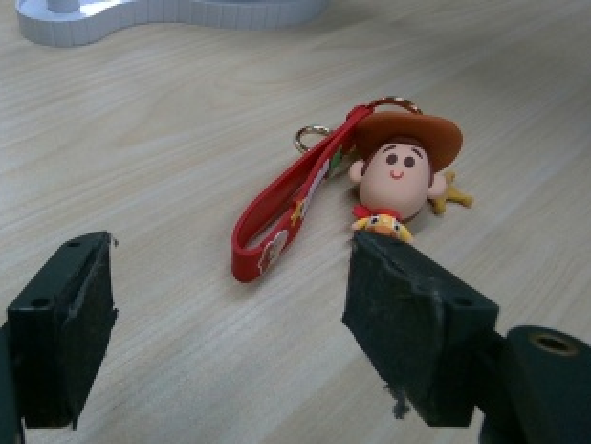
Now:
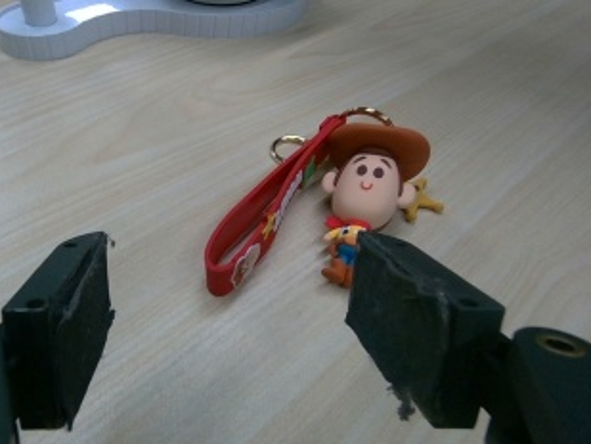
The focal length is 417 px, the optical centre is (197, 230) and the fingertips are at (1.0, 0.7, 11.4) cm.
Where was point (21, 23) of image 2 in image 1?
[44, 9]
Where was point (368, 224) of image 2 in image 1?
[397, 214]
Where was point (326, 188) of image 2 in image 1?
[353, 177]
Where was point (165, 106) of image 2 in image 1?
[188, 94]
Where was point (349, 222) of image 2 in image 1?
[377, 212]
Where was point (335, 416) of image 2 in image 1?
[365, 405]
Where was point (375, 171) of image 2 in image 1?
[406, 160]
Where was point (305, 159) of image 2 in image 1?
[332, 148]
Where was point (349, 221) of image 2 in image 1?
[377, 210]
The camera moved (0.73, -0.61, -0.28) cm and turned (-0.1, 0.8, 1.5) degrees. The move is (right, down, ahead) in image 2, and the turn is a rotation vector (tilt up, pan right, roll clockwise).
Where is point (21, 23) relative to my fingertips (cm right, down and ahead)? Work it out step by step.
Match in image 1: (44, 9)
Lens distortion: small
With the camera's turn undone = (44, 9) rotated by (0.1, -0.8, -1.5) degrees = (31, 11)
Shift in y = 11 - 23 = -12 px
Pixels from centre = 11 - 230 = -219 px
Depth = (focal length × move down - pixels from centre × move ahead) / shift = (417 × (-0.61) - (-219) × (-0.28)) / (-12) = (-254.37 - 61.32) / (-12) = -315.69 / (-12) = 26.3 cm
Right of the camera = (x - centre x) × depth / focal length = (21 - 197) × 26.3 / 417 = -11.1 cm
Down from the camera = (y - centre y) × depth / focal length = (23 - 230) × 26.3 / 417 = -13.1 cm
Offset = (right, down, depth) - fingertips = (-11.1, -13.1, 26.3) - (1.0, 0.7, 11.4) = (-12.1, -13.8, 14.9) cm
If I closed now, would that point be between the fingertips? no
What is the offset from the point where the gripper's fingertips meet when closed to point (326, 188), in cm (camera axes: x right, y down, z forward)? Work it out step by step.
Match in image 1: (353, 177)
Lens distortion: small
With the camera's turn undone = (353, 177) rotated by (0.1, -0.8, -1.5) degrees = (345, 173)
Shift in x = 345 - 326 = 19 px
Pixels from centre = 345 - 197 = 148 px
Depth = (focal length × move right - pixels from centre × move ahead) / shift = (417 × 0.73 - 148 × (-0.28)) / 19 = (304.41 - (-41.44)) / 19 = 345.85 / 19 = 18.2 cm
Right of the camera = (x - centre x) × depth / focal length = (326 - 197) × 18.2 / 417 = 5.6 cm
Down from the camera = (y - centre y) × depth / focal length = (188 - 230) × 18.2 / 417 = -1.8 cm
Offset = (right, down, depth) - fingertips = (5.6, -1.8, 18.2) - (1.0, 0.7, 11.4) = (4.6, -2.5, 6.8) cm
If I closed now, would that point be between the fingertips? no
